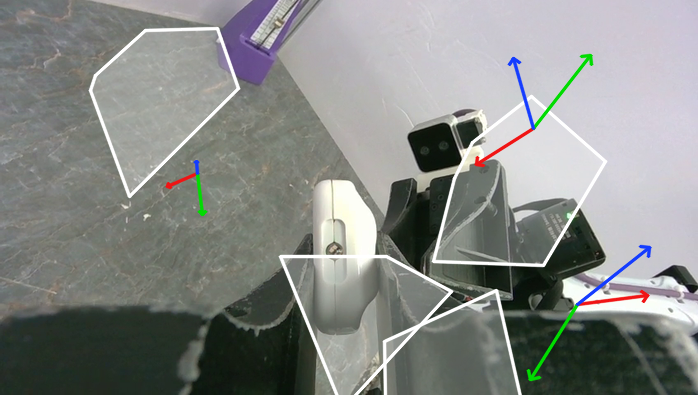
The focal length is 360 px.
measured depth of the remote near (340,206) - 108 mm
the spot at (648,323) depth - 34 mm
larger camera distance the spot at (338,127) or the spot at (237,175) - the spot at (338,127)
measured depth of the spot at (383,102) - 823 mm
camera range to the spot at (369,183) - 863 mm
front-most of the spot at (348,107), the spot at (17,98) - the spot at (17,98)
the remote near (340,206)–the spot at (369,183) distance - 757 mm
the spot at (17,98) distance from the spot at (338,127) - 588 mm
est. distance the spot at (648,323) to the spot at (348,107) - 860 mm
